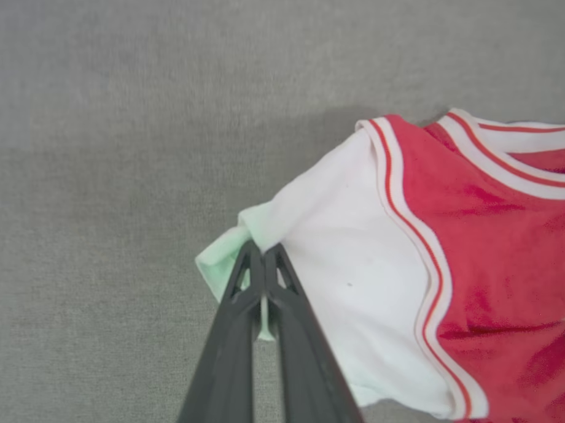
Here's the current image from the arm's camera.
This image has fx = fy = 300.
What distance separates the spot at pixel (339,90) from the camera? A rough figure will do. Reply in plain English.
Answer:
From the lens, the spot at pixel (339,90) is about 19 centimeters away.
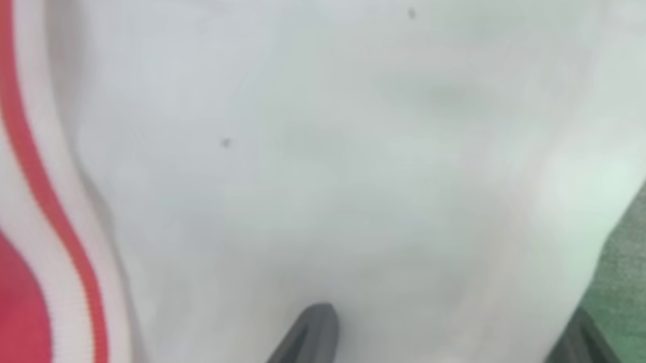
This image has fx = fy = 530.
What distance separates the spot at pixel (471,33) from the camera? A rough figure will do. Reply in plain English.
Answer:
From the lens, the spot at pixel (471,33) is about 10 centimeters away.
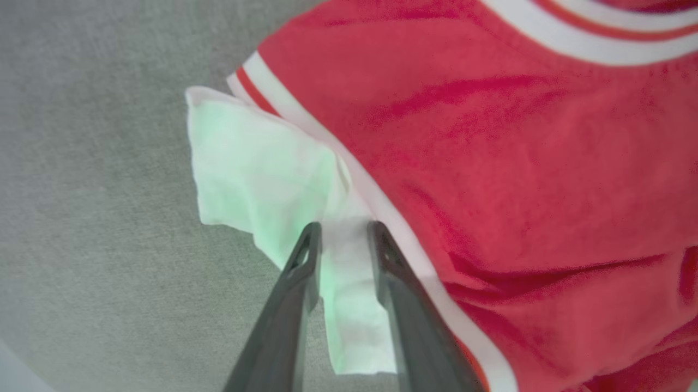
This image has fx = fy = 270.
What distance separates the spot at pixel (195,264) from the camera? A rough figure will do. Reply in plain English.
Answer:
From the lens, the spot at pixel (195,264) is about 14 centimeters away.
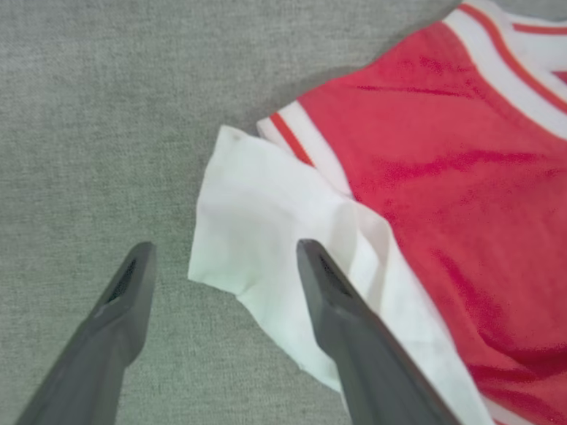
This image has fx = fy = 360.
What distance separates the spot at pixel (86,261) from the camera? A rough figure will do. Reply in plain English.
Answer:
From the lens, the spot at pixel (86,261) is about 13 centimeters away.
